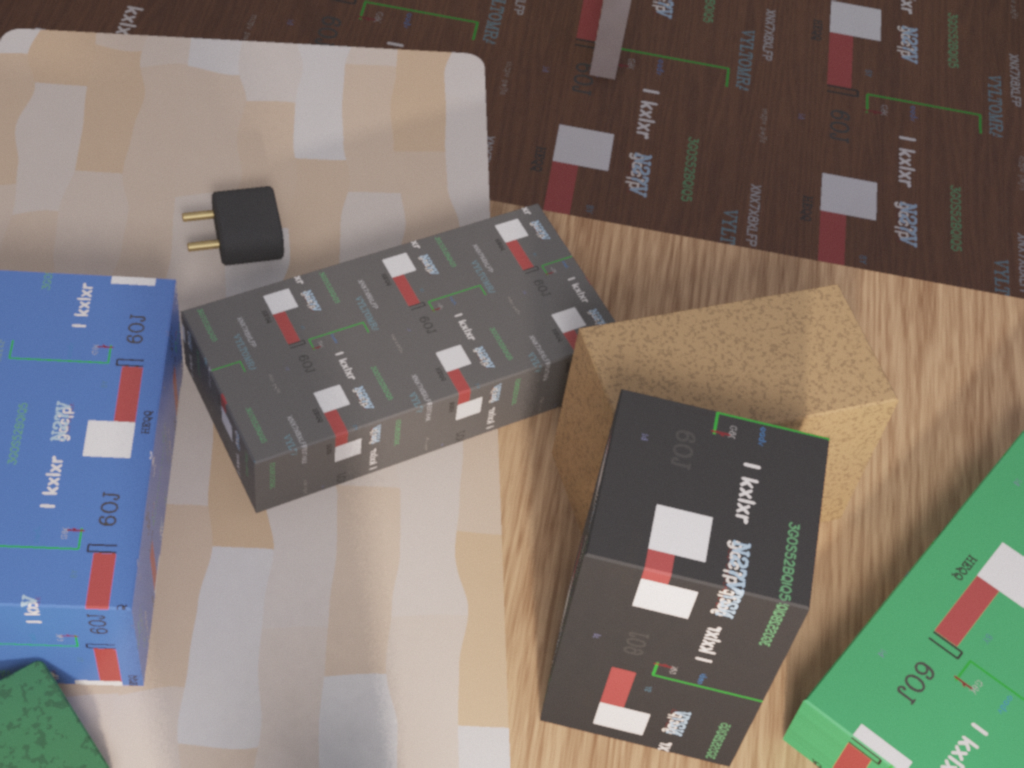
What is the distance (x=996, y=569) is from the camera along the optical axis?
2.270 feet

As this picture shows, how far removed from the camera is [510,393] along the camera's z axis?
28.83 inches

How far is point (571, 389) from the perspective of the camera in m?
0.701

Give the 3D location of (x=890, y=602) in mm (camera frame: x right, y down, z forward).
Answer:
(154, 89, 677)

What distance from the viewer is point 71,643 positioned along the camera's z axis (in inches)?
24.77

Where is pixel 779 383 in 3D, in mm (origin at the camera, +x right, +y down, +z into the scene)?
(107, 0, 669)

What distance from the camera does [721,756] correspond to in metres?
0.660

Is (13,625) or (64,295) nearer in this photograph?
(13,625)

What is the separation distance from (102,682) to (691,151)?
145.5cm

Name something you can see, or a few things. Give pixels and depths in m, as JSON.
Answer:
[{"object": "box", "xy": [390, 353], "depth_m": 0.722}]

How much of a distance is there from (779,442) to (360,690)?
199 millimetres

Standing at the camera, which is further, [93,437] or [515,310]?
[515,310]

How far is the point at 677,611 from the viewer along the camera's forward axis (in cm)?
58.1

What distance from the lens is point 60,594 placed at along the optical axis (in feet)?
2.000

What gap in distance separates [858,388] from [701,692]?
141mm

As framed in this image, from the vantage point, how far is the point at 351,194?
2.716 feet

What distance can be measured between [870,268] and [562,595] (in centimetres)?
129.5

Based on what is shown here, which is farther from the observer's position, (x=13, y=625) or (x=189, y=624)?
(x=189, y=624)
